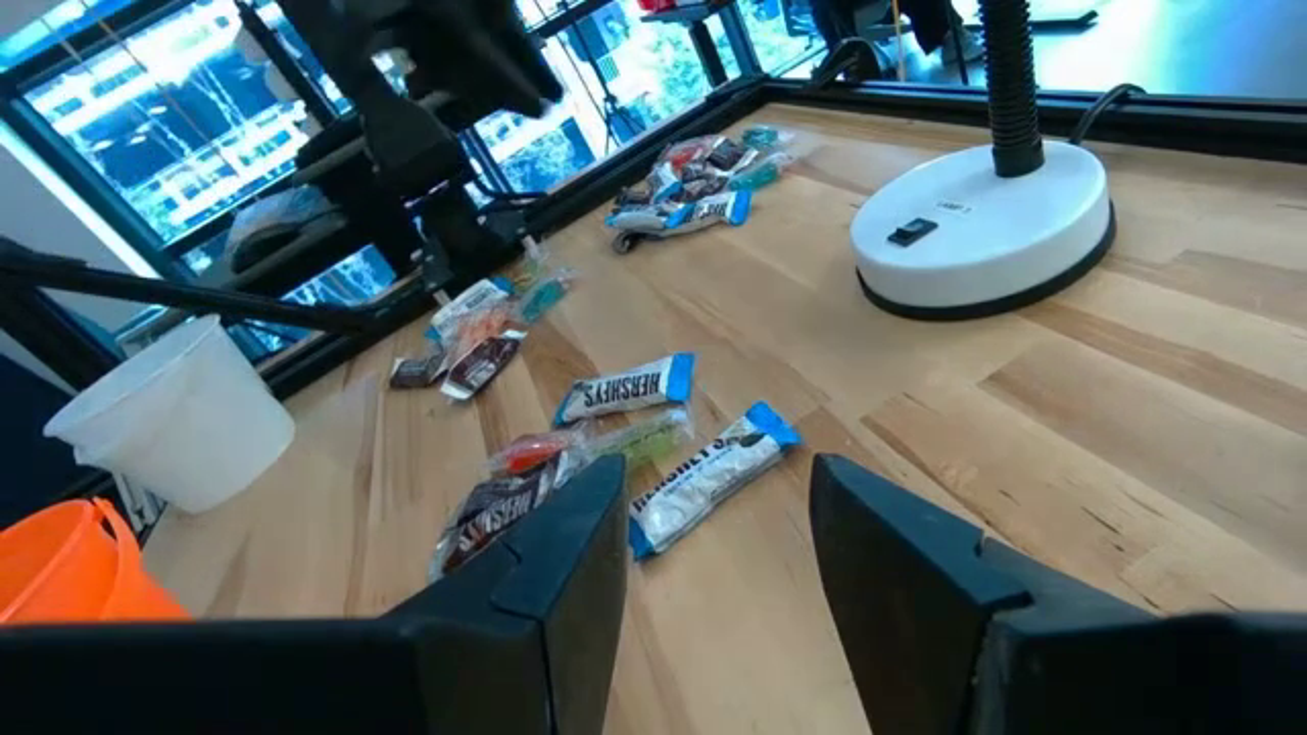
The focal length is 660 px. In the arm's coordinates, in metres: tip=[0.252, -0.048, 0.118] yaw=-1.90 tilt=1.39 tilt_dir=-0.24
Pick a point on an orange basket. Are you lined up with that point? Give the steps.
Orange basket: pixel (74, 572)
Going straight down, the gripper lands: below the image
Error right in the image ≈ -0.296 m
Error up in the image ≈ 0.106 m
Image right, in the arm's axes = (cos(yaw), sin(yaw)) = (cos(-1.90), sin(-1.90)) = (-0.323, -0.946)
Image up, in the arm's axes = (-sin(yaw), cos(yaw)) = (0.946, -0.323)
Move = error right × image right + error up × image up = -0.296 × (-0.323, -0.946) + 0.106 × (0.946, -0.323) = (0.196, 0.246) m
New position = tip + move = (0.252, -0.048) + (0.196, 0.246) = (0.448, 0.198) m
Length of the move = √(0.196² + 0.246²) = 0.315 m
Lined up (within 0.02 m)? 0.315 ≥ 0.02, so no
